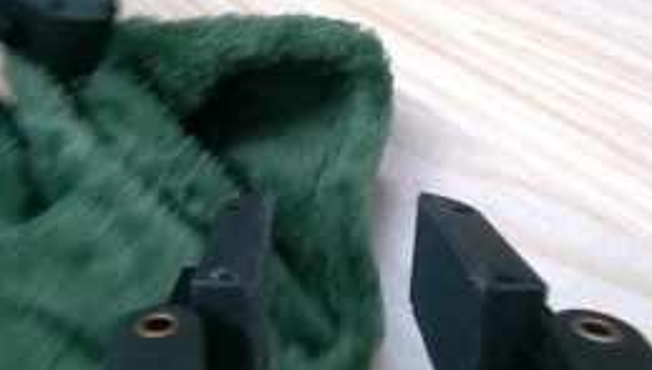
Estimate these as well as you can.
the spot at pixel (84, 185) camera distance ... 13.8 centimeters
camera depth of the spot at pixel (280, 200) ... 17.0 centimeters
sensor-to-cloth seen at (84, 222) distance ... 13.6 centimeters
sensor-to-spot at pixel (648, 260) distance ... 17.7 centimeters
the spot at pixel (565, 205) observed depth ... 19.0 centimeters
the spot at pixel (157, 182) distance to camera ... 14.4 centimeters
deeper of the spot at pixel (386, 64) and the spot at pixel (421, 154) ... the spot at pixel (421, 154)
